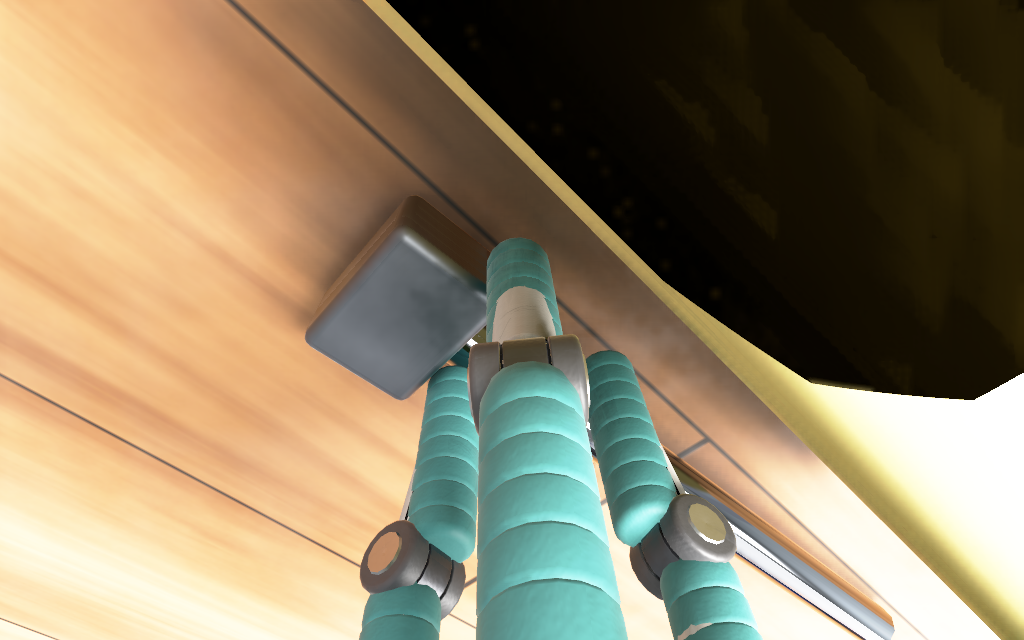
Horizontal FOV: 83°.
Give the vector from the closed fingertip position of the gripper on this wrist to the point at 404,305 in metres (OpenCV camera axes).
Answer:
(-0.028, -0.015, -0.005)

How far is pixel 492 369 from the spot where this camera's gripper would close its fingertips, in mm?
54

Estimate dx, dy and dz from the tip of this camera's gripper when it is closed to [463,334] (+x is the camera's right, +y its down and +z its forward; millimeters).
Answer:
(-15, -9, -1)

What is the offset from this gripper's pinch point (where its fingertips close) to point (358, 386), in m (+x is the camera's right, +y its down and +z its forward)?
(-0.049, 0.007, 0.036)

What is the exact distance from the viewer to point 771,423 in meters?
0.177

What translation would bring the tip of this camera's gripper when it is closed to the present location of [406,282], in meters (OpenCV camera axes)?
(-0.027, -0.020, -0.008)

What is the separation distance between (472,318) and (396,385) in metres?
0.027

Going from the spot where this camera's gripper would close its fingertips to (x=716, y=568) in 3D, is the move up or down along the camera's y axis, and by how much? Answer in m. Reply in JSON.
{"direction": "down", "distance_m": 0.030}

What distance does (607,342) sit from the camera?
0.525 ft

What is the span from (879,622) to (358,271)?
229mm

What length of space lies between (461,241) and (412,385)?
37 mm

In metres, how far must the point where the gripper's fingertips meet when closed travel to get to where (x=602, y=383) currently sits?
0.018

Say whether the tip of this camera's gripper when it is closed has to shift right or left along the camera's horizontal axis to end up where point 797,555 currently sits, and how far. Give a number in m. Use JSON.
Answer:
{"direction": "right", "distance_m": 0.093}

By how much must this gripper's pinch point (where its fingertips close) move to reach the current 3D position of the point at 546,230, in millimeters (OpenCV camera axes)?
(5, -34, 9)

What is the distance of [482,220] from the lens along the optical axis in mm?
140

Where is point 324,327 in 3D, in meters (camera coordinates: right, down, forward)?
(-0.042, 0.002, 0.130)

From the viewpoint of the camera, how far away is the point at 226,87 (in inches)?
4.84

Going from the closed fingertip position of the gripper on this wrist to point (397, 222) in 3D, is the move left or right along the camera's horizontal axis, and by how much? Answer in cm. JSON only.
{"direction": "left", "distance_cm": 2.8}

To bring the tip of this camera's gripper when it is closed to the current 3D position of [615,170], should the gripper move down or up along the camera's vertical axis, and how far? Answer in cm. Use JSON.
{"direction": "up", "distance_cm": 4.6}

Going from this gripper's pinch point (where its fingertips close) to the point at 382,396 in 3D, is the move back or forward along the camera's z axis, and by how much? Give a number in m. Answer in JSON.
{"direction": "forward", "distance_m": 0.038}
